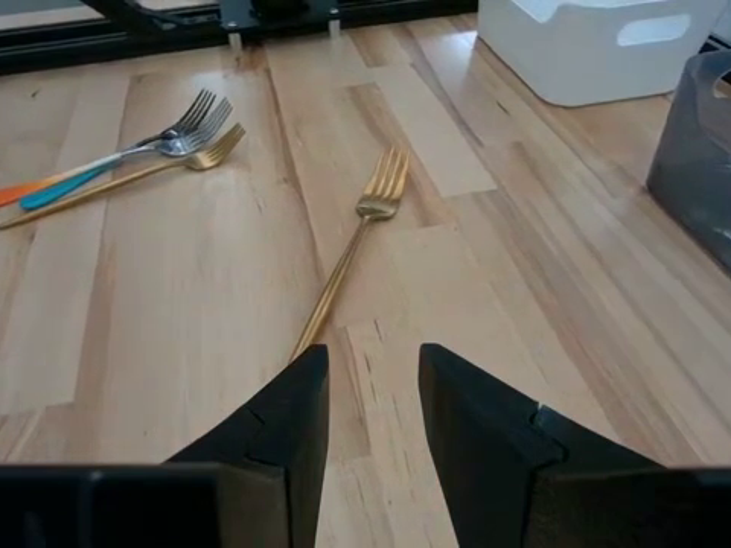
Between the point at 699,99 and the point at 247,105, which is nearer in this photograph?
the point at 699,99

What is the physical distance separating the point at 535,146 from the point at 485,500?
0.355 meters

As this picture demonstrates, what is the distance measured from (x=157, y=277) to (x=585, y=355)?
9.62 inches

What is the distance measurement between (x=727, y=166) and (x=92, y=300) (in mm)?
368

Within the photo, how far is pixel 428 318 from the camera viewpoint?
27.3cm

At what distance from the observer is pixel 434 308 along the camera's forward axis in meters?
0.279

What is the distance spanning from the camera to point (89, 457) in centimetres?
21.7

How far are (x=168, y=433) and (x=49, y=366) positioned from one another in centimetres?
8.3

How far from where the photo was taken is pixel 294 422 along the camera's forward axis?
0.223ft

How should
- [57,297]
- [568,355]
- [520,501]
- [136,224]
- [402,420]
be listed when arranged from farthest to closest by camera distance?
1. [136,224]
2. [57,297]
3. [568,355]
4. [402,420]
5. [520,501]

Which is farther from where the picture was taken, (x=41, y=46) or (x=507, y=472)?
(x=41, y=46)

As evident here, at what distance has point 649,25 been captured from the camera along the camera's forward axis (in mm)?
383

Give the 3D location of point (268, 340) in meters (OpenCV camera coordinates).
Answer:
(-0.052, 0.036, 0.262)

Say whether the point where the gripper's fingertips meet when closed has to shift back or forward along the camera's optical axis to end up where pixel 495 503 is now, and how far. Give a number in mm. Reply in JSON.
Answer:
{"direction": "back", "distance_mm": 37}

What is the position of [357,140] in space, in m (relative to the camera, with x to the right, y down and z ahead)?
(-0.007, -0.106, 0.393)

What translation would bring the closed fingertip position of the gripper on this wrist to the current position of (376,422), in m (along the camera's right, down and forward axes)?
(0.002, 0.050, 0.122)

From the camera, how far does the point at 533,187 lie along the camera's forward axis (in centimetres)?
35.1

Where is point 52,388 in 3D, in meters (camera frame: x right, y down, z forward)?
(-0.160, 0.059, 0.241)

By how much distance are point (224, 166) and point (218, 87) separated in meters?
0.132

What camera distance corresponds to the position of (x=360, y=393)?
24.2 centimetres

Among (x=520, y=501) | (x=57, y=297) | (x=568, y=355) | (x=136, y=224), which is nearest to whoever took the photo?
(x=520, y=501)

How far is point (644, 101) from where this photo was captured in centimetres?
42.9

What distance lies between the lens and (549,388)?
0.244 metres

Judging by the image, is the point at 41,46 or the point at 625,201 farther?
the point at 41,46

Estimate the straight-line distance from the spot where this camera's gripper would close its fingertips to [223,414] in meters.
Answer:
0.151

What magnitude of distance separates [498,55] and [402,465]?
417mm

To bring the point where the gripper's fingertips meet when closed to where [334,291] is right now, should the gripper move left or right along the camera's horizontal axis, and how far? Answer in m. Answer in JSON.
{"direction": "left", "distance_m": 0.022}
